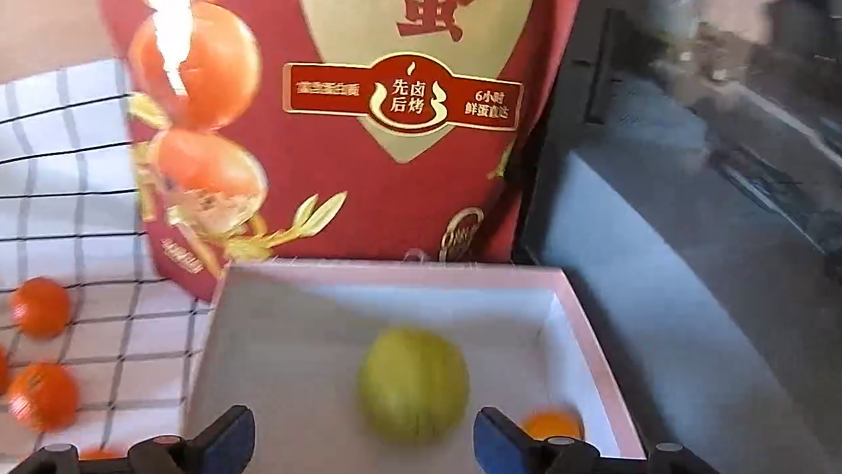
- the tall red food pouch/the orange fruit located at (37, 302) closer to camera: the tall red food pouch
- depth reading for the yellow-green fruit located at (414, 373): 227 millimetres
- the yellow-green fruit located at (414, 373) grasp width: 55 millimetres
